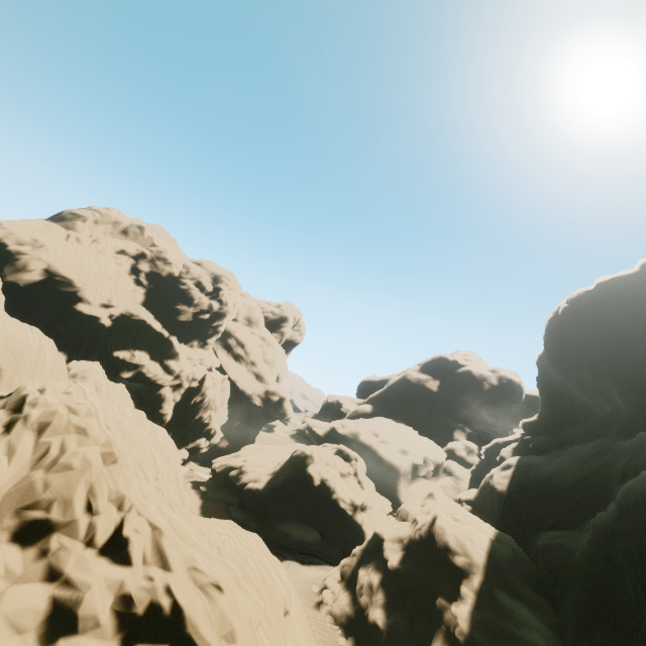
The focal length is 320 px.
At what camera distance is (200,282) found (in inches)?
2505

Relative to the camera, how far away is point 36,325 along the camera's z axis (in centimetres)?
4391

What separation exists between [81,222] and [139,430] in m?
44.2

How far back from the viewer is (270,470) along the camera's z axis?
153 feet

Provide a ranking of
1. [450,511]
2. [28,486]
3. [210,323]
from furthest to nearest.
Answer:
[210,323], [450,511], [28,486]

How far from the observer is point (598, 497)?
31891 millimetres

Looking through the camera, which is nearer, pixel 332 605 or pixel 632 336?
pixel 332 605

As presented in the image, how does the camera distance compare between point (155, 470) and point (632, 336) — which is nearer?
point (155, 470)

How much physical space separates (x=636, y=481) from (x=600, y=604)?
9133mm

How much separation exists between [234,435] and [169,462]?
4912 centimetres

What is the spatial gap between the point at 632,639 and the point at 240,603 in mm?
26141

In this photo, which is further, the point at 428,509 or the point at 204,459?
the point at 204,459

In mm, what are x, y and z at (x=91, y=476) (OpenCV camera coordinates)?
(-9469, 6292, 13203)

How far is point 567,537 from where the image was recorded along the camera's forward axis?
2930 centimetres

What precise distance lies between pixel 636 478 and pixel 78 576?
3437cm

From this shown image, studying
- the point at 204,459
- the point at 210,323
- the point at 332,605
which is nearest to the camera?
the point at 332,605

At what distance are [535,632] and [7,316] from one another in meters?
49.6

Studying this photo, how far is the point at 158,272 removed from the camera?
6012 centimetres

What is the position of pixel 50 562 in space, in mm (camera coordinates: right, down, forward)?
(-9494, 8367, 11273)

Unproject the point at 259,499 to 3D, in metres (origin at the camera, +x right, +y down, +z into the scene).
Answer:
(-8.31, 23.21, 42.56)

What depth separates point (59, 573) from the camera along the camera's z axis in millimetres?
11156

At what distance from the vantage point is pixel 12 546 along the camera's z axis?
11070 millimetres

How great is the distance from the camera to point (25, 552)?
36.7 feet
